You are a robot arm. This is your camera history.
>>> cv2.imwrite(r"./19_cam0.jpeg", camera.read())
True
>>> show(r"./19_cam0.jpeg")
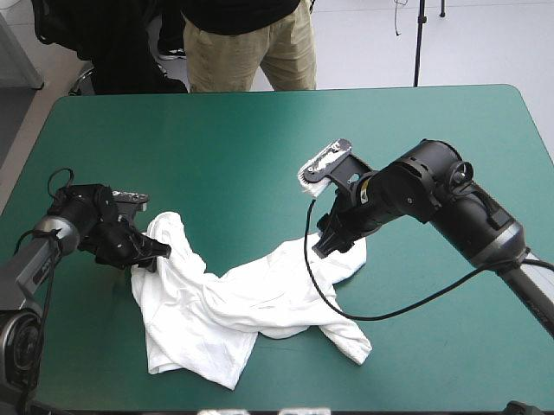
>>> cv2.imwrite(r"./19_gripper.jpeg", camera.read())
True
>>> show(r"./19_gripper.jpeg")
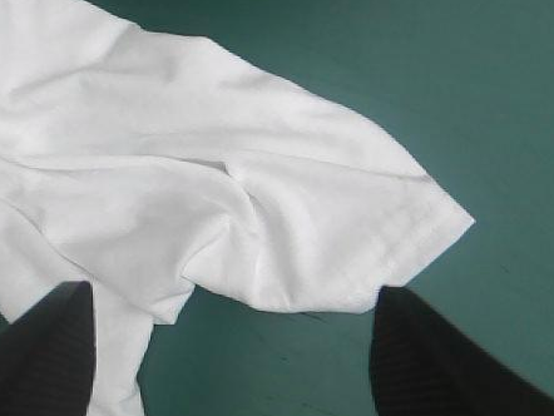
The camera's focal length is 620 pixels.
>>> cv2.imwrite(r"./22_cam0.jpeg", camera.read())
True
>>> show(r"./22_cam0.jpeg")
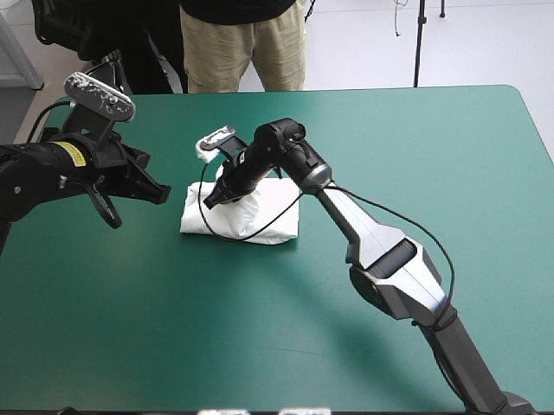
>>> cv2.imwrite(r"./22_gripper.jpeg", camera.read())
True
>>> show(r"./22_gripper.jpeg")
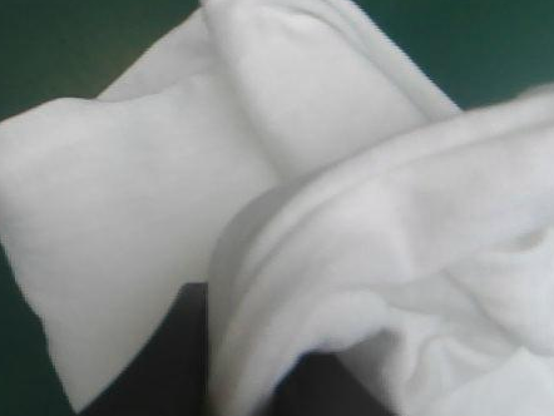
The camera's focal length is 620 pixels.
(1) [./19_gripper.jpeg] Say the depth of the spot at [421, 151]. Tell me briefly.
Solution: The camera is 33.4 cm from the spot at [421, 151].
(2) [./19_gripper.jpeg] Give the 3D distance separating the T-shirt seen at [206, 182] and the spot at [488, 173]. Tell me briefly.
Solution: Around 14.9 cm, point to point.
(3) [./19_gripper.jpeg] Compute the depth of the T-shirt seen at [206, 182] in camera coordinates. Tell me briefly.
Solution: It's about 31.8 cm away.
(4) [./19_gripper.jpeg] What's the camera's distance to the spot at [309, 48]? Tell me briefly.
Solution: I'd say 32.7 cm.
